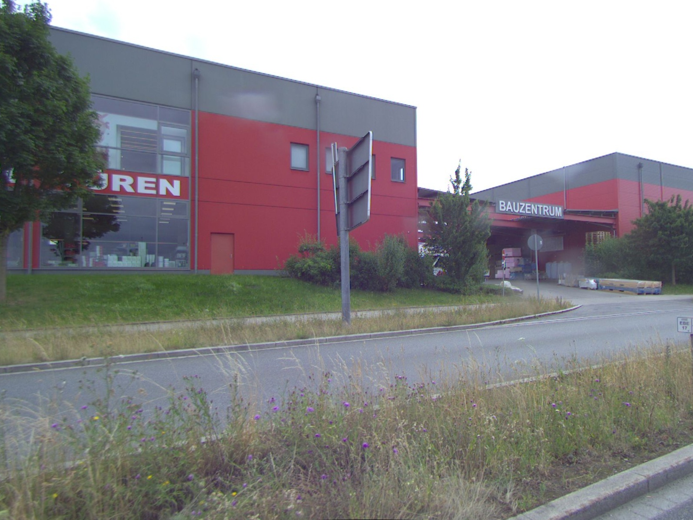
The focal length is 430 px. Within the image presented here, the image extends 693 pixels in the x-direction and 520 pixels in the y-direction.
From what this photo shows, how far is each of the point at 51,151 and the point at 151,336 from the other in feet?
23.4

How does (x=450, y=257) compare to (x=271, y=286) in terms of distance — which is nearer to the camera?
(x=271, y=286)

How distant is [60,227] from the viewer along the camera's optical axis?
2824 centimetres

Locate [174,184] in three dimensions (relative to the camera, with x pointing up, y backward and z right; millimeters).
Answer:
(3673, -22122, -8676)

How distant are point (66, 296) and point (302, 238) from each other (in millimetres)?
12099

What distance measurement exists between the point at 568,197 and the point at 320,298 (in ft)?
113

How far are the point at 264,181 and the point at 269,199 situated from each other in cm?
95

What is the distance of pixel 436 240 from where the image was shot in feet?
72.3

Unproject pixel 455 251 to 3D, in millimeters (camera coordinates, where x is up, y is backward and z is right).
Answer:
(400, -21789, 5669)

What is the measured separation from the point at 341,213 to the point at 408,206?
16111 millimetres

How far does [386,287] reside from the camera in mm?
20872

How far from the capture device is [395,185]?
27.6 meters

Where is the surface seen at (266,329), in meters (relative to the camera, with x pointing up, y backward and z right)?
(-1.70, -10.93, -2.02)

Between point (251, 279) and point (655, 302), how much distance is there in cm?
1717

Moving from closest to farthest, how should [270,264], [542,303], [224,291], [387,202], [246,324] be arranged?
[246,324], [542,303], [224,291], [270,264], [387,202]

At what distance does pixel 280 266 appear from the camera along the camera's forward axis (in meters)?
22.0

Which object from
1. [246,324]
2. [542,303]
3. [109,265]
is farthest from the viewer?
[109,265]

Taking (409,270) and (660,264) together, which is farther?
(660,264)

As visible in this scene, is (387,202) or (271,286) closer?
(271,286)

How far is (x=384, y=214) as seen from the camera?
27122mm

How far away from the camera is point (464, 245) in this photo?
22.0 meters

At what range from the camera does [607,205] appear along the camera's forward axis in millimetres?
38020

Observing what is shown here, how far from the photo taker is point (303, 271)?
21.4 meters
